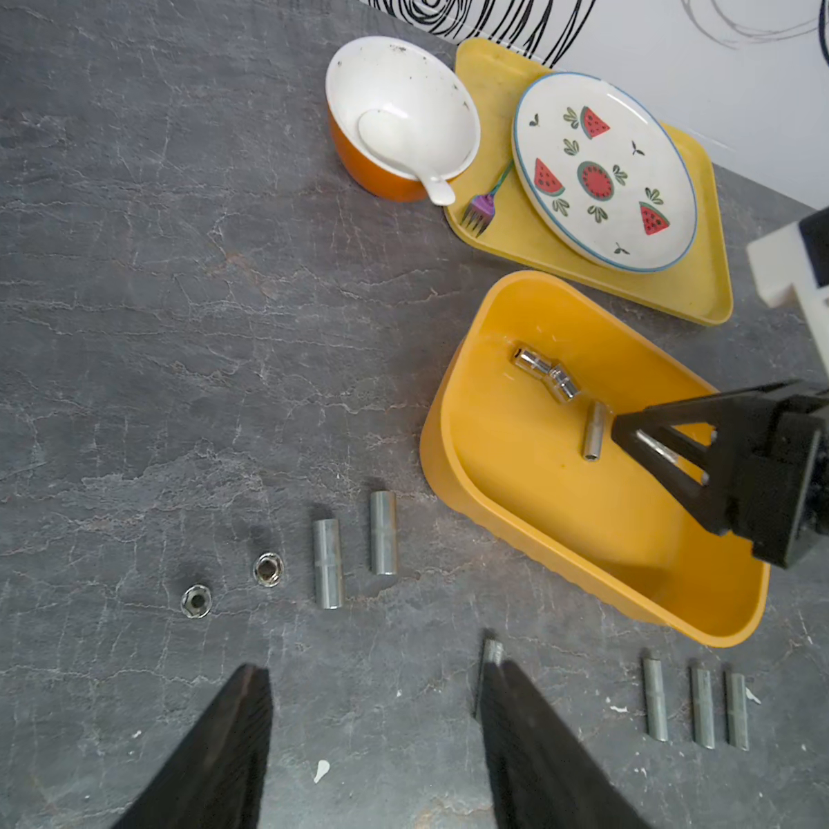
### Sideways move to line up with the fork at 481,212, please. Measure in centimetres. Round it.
right 9

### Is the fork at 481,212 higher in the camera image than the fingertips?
yes

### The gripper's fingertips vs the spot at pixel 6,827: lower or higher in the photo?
higher

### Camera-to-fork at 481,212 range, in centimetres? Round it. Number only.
39

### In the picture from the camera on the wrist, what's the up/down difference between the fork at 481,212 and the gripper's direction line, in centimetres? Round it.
up 6

